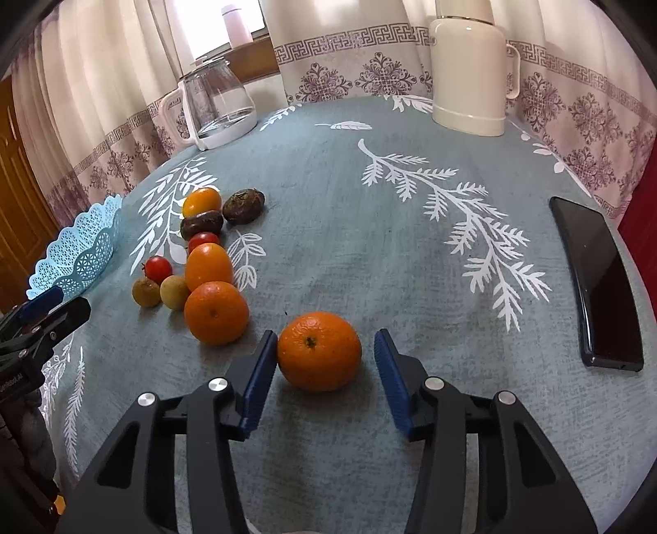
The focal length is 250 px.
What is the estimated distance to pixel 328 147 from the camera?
29.8cm

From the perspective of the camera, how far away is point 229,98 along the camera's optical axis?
16.49 inches

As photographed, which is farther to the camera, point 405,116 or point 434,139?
point 405,116

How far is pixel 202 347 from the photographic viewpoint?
14.4 cm

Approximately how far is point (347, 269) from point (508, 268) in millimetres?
112

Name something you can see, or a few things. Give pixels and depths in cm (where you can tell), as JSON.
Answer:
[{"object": "black phone", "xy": [595, 284]}, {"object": "leaf-print tablecloth", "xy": [312, 197], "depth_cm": 23.2}, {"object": "mandarin", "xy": [319, 350], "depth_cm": 10.2}, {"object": "oval orange fruit", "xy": [208, 266], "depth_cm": 15.8}]

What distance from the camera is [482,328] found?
0.119 meters

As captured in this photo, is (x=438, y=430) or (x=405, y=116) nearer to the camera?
(x=438, y=430)

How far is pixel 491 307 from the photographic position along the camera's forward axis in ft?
0.409

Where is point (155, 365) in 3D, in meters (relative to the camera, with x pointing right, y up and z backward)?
(-0.121, -0.067, -0.140)

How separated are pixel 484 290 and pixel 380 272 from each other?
6.8cm

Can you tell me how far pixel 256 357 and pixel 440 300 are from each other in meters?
0.105

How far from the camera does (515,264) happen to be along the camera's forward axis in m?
0.139

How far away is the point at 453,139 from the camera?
27.3cm

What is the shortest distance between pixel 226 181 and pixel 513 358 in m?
0.349

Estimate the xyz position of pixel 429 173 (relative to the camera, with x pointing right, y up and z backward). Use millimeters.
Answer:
(102, 98, -224)

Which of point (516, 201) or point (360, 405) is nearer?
point (360, 405)

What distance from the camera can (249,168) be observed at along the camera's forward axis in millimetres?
311
